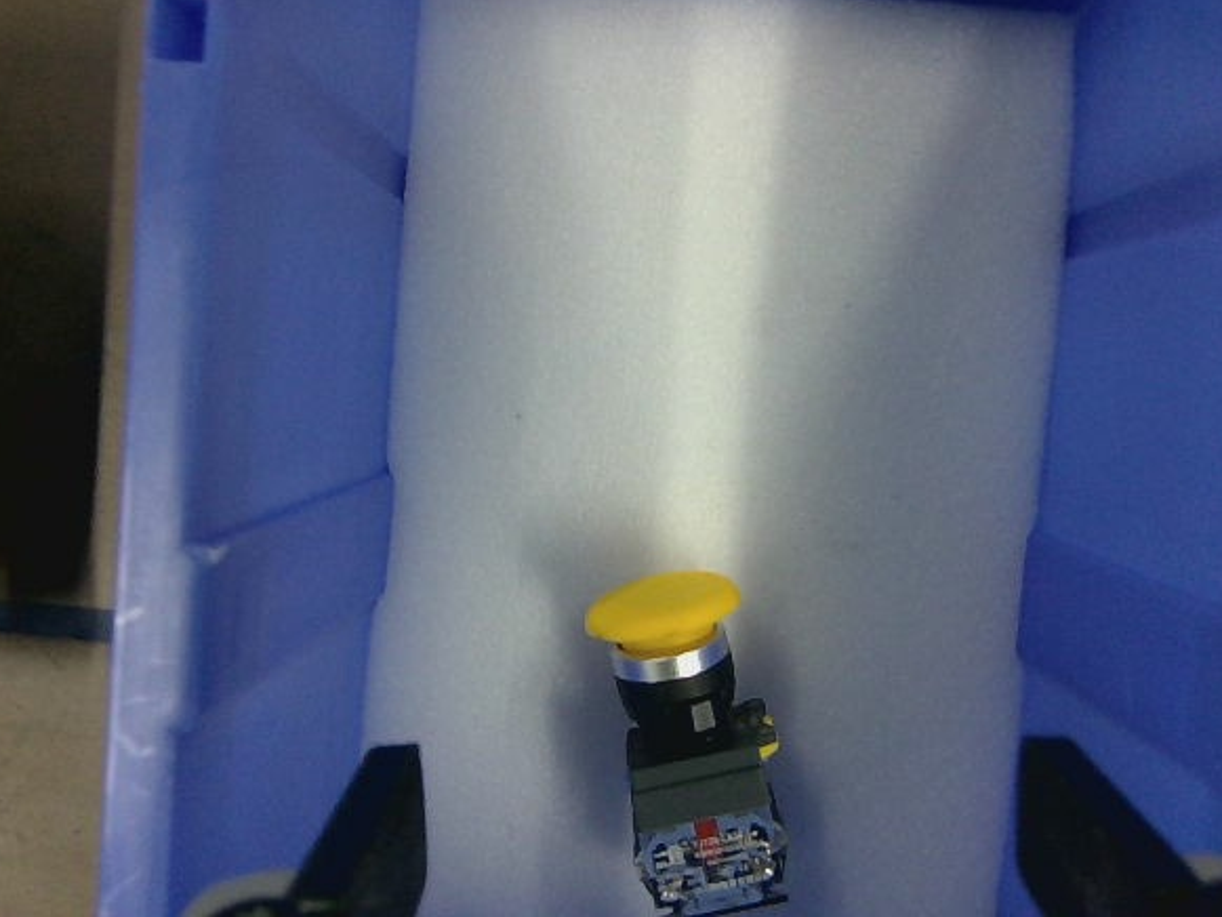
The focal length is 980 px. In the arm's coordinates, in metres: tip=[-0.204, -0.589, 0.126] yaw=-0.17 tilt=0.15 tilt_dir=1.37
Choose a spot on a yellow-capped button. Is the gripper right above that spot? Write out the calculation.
Yellow-capped button: pixel (661, 617)
Going straight down, the gripper lands at: (693, 664)
Offset right in the image ≈ -0.007 m
Offset up in the image ≈ 0.011 m
Image right, in the arm's axes = (cos(yaw), sin(yaw)) = (cos(-0.17), sin(-0.17)) = (0.986, -0.169)
Image up, in the arm's axes = (-sin(yaw), cos(yaw)) = (0.169, 0.986)
Move = offset right × image right + offset up × image up = -0.007 × (0.986, -0.169) + 0.011 × (0.169, 0.986) = (-0.005, 0.012) m
Goal = tip + move = (-0.204, -0.589) + (-0.005, 0.012) = (-0.209, -0.577) m
Distance to move = √((-0.005)² + 0.012²) = 0.013 m
Lined up (within 0.02 m)? 0.013 < 0.02, so yes
